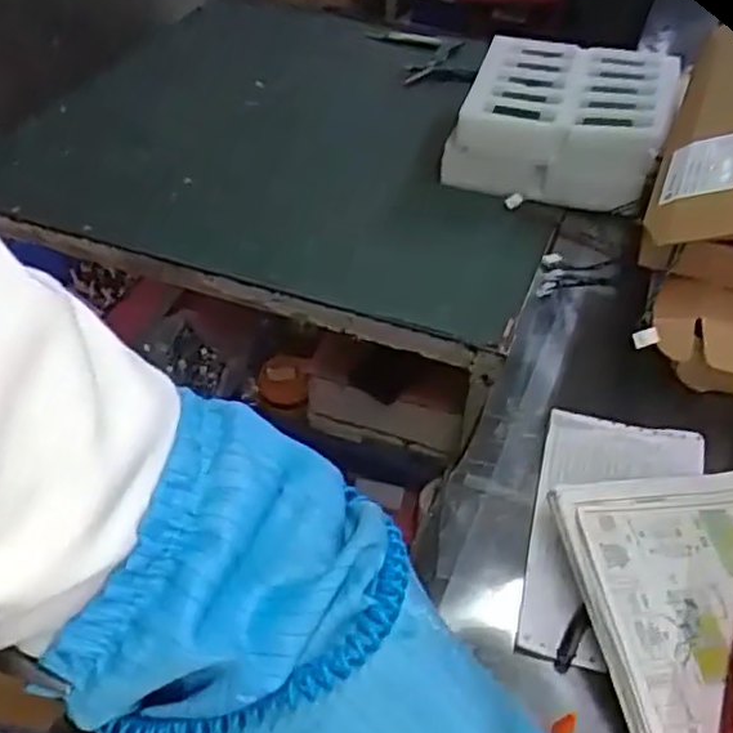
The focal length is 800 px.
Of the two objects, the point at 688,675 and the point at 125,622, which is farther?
the point at 688,675

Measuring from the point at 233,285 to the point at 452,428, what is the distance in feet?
1.256

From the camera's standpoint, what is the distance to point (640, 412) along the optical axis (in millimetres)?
757

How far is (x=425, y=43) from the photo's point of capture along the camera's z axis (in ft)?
4.938

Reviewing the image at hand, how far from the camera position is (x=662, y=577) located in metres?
0.625

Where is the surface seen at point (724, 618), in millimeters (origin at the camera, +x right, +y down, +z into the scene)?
(279, 197, 622)

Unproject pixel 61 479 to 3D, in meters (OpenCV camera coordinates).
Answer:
(-0.072, 0.027, 0.190)

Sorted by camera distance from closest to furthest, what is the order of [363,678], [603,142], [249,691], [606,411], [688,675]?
1. [249,691]
2. [363,678]
3. [688,675]
4. [606,411]
5. [603,142]

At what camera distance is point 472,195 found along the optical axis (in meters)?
1.080

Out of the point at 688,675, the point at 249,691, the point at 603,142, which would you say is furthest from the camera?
the point at 603,142

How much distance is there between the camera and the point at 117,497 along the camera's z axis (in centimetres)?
20.1

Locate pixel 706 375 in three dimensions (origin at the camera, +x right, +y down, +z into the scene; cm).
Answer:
(30.7, 0.8, 72.0)

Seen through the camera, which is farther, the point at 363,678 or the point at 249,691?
the point at 363,678

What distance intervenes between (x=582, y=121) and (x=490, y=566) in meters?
0.631

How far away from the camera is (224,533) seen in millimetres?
212

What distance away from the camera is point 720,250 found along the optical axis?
2.339ft

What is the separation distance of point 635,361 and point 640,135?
1.189 ft

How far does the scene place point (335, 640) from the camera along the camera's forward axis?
0.231 metres

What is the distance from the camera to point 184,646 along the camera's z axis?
0.650 feet

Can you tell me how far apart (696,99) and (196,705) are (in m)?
0.909

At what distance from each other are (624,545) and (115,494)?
0.517 m

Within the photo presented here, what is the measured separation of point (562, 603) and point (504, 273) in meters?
0.472

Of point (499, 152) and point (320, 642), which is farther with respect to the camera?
point (499, 152)
